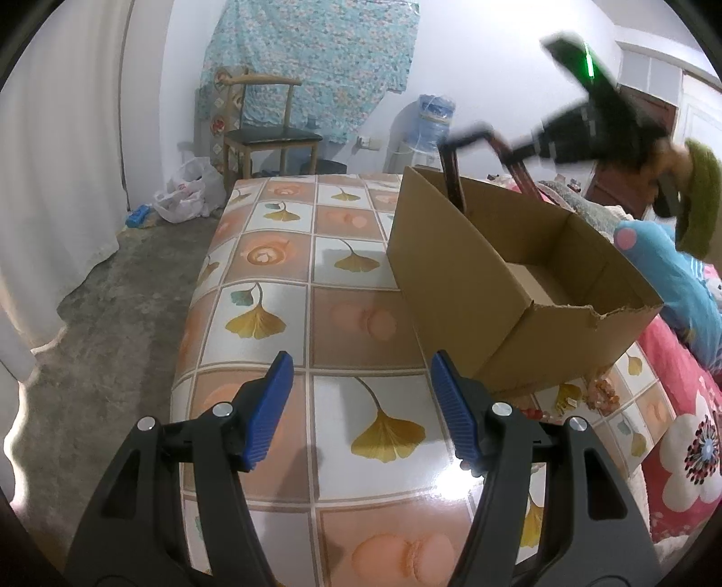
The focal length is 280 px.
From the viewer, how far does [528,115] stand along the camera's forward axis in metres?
1.61

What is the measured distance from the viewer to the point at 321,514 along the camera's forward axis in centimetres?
11.7

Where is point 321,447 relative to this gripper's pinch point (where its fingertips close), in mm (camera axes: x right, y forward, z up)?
(-25, 22, -65)

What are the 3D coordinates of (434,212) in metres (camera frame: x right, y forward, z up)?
(0.058, 0.212, 0.061)

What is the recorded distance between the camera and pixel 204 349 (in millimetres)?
194

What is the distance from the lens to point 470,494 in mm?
136

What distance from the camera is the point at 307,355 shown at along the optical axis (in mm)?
206

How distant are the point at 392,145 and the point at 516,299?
1.90 m

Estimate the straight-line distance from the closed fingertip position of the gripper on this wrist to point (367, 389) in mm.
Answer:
74

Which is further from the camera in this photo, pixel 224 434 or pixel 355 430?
pixel 355 430

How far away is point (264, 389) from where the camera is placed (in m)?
0.09

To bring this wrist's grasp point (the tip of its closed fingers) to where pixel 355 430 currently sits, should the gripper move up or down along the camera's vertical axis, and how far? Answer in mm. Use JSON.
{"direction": "down", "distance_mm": 59}

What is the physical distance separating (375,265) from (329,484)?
234 mm

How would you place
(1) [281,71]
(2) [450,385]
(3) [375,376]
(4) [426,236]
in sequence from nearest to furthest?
1. (2) [450,385]
2. (3) [375,376]
3. (4) [426,236]
4. (1) [281,71]

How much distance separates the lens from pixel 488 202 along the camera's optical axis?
1.045 feet

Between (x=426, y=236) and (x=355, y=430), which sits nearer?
(x=355, y=430)

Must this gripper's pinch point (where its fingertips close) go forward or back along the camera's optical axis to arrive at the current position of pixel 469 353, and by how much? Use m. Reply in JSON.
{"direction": "forward", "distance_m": 0.035}

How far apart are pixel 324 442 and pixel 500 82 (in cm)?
232.1

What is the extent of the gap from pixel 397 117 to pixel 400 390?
1.88 meters

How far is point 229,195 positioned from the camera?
126.1cm

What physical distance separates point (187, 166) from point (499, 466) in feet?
5.50

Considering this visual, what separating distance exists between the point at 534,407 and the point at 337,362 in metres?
0.18

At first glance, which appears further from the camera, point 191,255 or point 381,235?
point 191,255

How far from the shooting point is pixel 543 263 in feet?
1.31

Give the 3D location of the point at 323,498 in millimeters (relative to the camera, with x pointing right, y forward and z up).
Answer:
(-23, 126, -122)

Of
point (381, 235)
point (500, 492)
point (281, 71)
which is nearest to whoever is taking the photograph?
point (500, 492)

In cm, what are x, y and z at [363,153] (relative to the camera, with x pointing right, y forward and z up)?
(0.2, 175.3, 92.8)
